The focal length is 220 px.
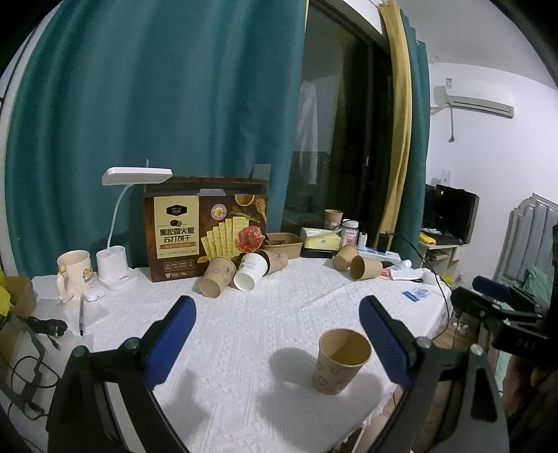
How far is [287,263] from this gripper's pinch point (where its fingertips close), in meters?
0.494

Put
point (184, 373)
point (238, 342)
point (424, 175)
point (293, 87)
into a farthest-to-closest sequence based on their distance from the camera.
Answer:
point (424, 175) > point (293, 87) > point (238, 342) > point (184, 373)

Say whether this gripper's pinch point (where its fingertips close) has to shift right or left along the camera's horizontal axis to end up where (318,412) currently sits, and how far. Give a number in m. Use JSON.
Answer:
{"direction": "right", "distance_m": 0.057}

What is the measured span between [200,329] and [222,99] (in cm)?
61.9

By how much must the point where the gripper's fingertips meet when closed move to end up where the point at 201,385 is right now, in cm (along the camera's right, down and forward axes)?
(-10.5, 17.3, 10.4)

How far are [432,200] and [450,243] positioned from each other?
46.8 centimetres

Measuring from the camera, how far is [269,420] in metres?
0.197

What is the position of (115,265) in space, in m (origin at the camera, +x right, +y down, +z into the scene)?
(-0.401, 0.070, 0.419)

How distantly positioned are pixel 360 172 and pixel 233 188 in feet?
3.304

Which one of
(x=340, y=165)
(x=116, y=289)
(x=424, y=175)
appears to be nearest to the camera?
(x=116, y=289)

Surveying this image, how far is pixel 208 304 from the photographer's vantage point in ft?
1.404

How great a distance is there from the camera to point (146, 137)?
44.4 cm

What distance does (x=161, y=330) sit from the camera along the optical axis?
0.076m

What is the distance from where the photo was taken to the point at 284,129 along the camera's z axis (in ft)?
1.997

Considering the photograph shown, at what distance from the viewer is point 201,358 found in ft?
0.933

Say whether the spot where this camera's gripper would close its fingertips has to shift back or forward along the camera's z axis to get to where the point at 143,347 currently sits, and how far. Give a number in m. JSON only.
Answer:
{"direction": "back", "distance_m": 0.066}

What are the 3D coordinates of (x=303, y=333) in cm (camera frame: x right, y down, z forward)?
(5.2, 18.2, 37.6)

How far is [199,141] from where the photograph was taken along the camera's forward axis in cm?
54.2

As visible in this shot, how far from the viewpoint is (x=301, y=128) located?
5.040 ft

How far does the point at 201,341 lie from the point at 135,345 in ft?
0.982

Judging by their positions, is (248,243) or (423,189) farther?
(423,189)

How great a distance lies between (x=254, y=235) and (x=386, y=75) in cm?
137.2

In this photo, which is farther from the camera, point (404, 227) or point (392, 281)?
point (404, 227)

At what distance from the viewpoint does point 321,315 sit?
17.12 inches

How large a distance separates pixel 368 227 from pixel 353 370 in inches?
46.99

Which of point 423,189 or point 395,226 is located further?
point 395,226

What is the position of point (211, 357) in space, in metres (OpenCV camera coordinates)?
(-0.104, 0.191, 0.292)
